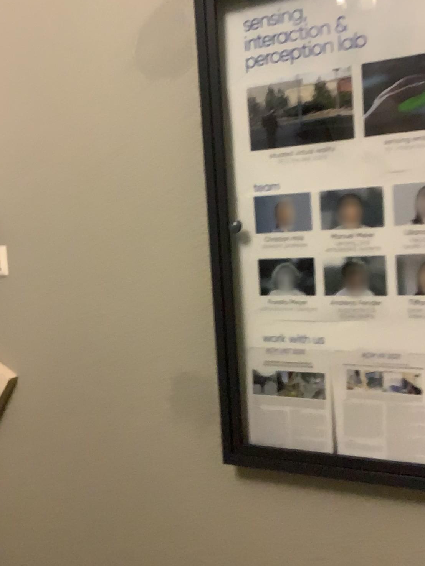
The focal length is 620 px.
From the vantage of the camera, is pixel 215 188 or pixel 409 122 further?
pixel 215 188

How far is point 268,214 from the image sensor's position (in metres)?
1.40

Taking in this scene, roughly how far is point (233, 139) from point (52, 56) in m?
0.61

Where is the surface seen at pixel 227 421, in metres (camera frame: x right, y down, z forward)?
(0.04, 0.33, 1.47)

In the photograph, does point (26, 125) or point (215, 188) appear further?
point (26, 125)

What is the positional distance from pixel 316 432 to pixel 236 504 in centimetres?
31

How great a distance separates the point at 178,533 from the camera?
5.38 ft

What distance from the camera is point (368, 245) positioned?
4.29 feet

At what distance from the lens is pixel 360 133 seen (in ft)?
4.21

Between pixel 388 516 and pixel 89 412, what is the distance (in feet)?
2.71

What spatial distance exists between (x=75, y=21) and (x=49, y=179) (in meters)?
0.43

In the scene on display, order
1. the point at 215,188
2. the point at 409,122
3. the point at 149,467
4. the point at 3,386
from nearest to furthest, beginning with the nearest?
the point at 409,122
the point at 215,188
the point at 149,467
the point at 3,386

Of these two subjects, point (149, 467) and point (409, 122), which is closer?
point (409, 122)

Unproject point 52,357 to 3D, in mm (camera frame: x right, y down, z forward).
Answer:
(-454, 212, 1775)

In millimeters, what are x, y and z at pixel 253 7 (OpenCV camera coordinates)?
(93, -624, 1365)

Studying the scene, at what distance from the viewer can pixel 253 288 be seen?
144 cm

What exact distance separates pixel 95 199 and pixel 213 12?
0.56 metres

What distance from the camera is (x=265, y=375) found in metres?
1.45

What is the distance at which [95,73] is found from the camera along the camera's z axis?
5.23ft

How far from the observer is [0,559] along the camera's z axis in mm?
1961

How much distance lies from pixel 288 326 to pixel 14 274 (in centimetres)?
85

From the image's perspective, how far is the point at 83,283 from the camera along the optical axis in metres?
1.69

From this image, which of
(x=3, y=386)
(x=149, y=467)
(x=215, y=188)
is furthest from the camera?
(x=3, y=386)
